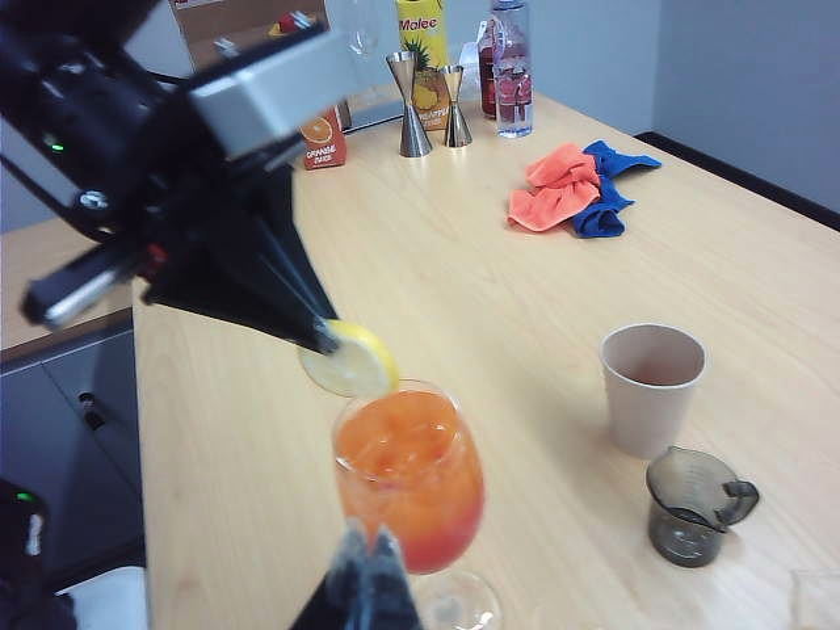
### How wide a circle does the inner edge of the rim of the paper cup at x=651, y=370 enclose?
67mm.

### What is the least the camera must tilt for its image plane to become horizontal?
52 degrees.

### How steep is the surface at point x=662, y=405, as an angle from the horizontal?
82 degrees.

